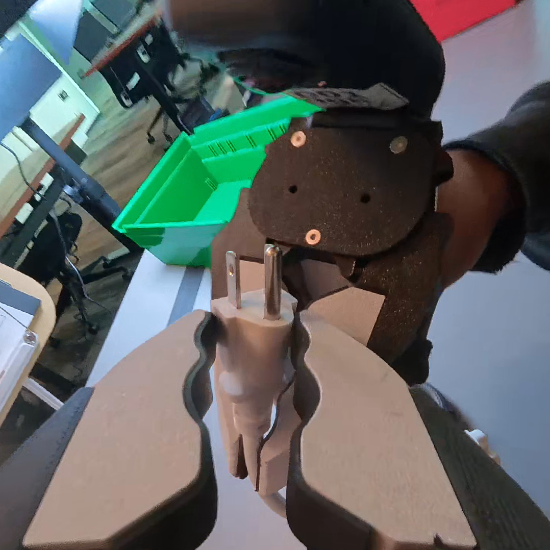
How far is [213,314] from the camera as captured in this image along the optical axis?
0.129 meters

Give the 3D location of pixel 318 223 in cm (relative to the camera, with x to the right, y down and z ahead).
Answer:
(1.6, -1.7, 16.3)

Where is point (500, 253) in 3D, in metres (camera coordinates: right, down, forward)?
(0.117, -0.008, 0.226)

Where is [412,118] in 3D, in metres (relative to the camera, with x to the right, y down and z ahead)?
(0.048, -0.052, 0.160)

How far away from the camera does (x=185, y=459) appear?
0.231ft

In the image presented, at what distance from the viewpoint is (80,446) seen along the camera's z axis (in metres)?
0.072

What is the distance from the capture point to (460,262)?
192 millimetres

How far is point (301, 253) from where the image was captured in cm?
17.3

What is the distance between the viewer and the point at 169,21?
10.5 centimetres

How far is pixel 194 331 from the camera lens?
112mm

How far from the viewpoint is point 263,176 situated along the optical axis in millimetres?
180

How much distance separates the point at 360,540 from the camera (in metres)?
0.059
